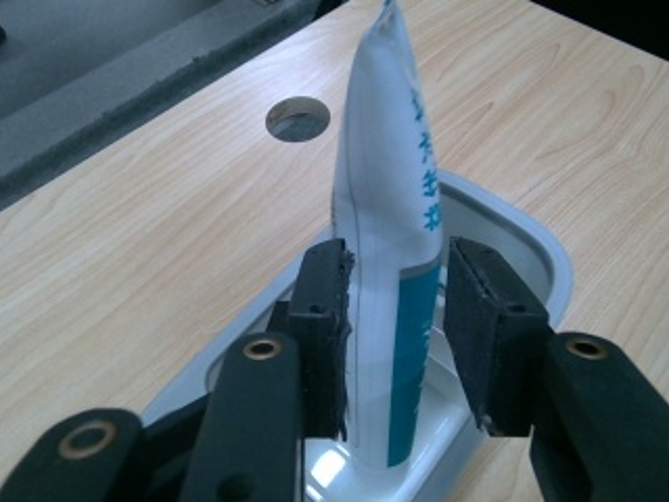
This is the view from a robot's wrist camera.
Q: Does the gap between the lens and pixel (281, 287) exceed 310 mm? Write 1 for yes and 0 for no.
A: 0
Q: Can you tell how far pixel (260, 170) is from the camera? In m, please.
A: ~0.322 m.
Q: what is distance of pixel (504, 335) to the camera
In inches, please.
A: ~2.9 in.
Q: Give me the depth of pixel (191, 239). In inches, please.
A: ~11.7 in.
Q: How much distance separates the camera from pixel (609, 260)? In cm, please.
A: ~26.7 cm.
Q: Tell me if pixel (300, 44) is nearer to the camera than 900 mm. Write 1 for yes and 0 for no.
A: 1
